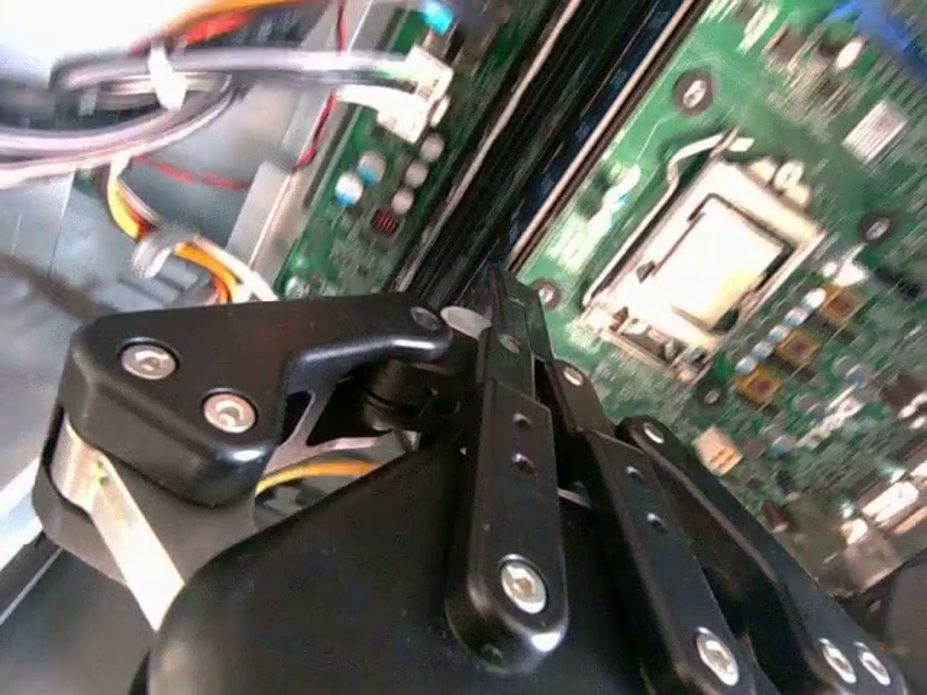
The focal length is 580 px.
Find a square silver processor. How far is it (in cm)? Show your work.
Position in the image: (732, 238)
Opposite edges: (633, 352), (774, 190)
Span in the image = sqrt((774 - 633)^2 + (352 - 190)^2) = 215 px
True span: about 6.7 cm
Depth = focal length * true span / span in the image = 580 * 6.7 / 215 = 18.1 cm
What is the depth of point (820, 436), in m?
0.22
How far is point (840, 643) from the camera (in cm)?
8.4
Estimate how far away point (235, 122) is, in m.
0.19
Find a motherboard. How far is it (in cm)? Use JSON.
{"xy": [726, 267], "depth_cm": 18.3}
